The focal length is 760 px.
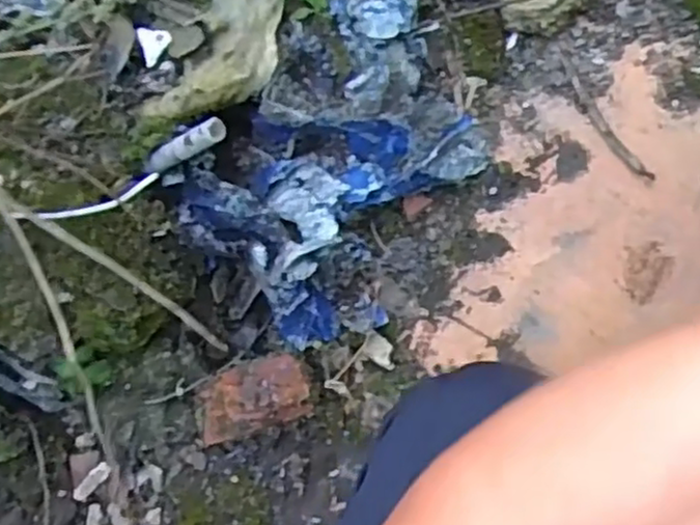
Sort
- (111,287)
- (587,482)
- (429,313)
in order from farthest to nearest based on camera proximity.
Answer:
(429,313)
(111,287)
(587,482)

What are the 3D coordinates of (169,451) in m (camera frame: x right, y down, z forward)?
(-0.163, 0.171, 0.684)

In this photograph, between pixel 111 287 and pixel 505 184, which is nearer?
pixel 111 287

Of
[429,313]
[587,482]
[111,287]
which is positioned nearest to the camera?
[587,482]

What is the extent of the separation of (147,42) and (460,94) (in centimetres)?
28.2

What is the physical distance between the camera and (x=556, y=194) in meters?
0.677

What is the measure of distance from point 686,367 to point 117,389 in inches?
21.20

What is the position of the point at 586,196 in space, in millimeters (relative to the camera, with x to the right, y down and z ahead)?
(211, -59, 674)

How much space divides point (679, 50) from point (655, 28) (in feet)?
0.097

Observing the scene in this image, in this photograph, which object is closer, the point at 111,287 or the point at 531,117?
the point at 111,287

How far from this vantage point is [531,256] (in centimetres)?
67.2

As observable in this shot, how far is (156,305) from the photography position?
63.7 cm

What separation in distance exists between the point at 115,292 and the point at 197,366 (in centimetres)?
10.7

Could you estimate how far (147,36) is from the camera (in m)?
0.635

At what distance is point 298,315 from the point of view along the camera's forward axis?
0.674 meters

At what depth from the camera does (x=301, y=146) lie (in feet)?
2.136

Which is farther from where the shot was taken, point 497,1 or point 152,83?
point 497,1

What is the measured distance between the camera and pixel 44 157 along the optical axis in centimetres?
51.2

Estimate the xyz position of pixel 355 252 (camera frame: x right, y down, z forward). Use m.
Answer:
(0.005, -0.009, 0.680)

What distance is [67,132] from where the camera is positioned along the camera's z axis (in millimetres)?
594

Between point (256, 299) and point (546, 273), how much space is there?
258 millimetres

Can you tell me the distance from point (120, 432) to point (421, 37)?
1.472ft

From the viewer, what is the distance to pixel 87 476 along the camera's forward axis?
0.694 m
